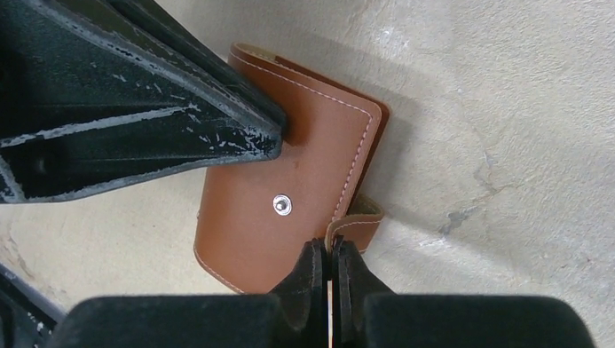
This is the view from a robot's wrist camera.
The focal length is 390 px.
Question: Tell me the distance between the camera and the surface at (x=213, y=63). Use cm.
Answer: 12.7

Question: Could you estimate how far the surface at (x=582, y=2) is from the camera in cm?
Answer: 11.4

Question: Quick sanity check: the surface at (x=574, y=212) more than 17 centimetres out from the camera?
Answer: No

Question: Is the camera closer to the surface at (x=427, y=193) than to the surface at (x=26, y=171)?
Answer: No

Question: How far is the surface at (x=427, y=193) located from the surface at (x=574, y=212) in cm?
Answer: 5.4

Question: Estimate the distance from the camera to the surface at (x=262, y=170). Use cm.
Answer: 16.1

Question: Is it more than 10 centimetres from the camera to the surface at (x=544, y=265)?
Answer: Yes

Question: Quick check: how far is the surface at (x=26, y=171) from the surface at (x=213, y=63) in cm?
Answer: 6.3

